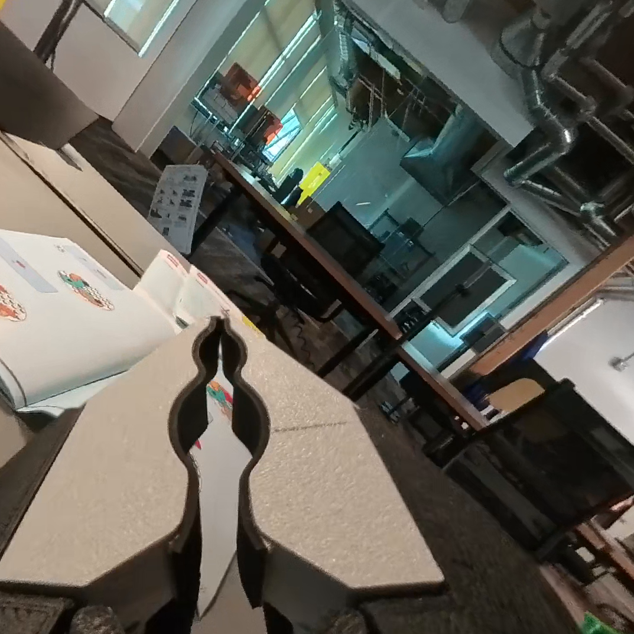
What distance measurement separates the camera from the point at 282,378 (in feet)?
0.343

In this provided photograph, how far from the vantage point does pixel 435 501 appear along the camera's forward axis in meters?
0.079

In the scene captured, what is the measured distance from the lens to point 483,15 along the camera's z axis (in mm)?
4886

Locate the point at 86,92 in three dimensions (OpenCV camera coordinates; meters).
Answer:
(-2.279, -2.158, 4.487)

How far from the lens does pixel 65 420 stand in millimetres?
84

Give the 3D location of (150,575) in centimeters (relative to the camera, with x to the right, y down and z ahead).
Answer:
(-2.4, 3.8, 6.2)

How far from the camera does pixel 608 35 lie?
3929 millimetres

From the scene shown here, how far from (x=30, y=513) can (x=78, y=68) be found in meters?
5.215

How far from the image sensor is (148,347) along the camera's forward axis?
11.91 inches

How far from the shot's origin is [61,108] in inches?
20.81

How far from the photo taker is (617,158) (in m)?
5.112

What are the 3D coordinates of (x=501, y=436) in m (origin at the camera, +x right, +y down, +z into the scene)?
(0.654, 0.464, 1.918)

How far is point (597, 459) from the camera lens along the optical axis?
1829mm
